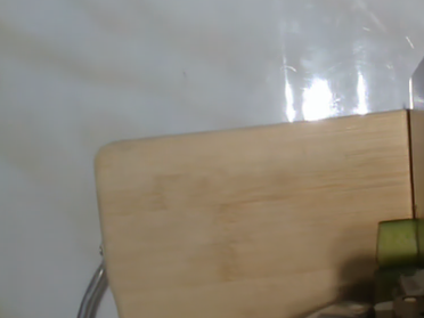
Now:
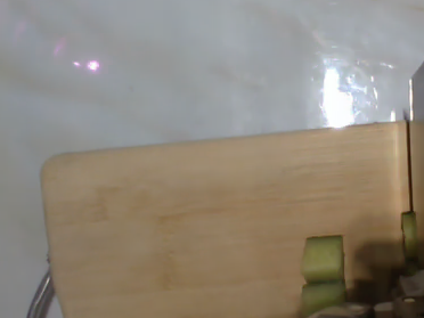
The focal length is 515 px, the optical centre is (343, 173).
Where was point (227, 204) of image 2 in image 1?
[288, 191]
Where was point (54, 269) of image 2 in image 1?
[107, 261]
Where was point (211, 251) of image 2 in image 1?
[273, 240]
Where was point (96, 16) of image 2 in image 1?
[147, 2]
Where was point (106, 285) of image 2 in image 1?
[164, 277]
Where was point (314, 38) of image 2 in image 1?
[371, 21]
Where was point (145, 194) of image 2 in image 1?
[204, 182]
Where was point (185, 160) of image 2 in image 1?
[245, 146]
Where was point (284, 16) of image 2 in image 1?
out of view
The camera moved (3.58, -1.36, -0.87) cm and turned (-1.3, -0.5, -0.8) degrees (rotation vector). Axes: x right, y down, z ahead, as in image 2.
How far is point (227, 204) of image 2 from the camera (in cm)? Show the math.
Match in image 1: (288, 191)
Lens distortion: small
With the camera's turn undone = (288, 191) rotated by (1.3, 0.5, 0.8) degrees = (292, 179)
Parallax in x = 292 - 227 = 65 px
Pixels from centre = 292 - 343 = -51 px
Depth = (focal length · move right - pixels from centre · move ahead) / parallax = (515 · 3.58 - (-51) · (-0.87)) / 65 = (1843.7 - 44.37) / 65 = 1799.33 / 65 = 27.7 cm
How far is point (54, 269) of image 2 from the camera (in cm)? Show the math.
Match in image 1: (107, 261)
Lens distortion: small
With the camera's turn undone = (107, 261) rotated by (1.3, 0.5, 0.8) degrees = (112, 245)
Parallax in x = 112 - 54 = 58 px
Pixels from centre = 112 - 343 = -231 px
Depth = (focal length · move right - pixels from centre · move ahead) / parallax = (515 · 3.58 - (-231) · (-0.87)) / 58 = (1843.7 - 200.97) / 58 = 1642.73 / 58 = 28.3 cm
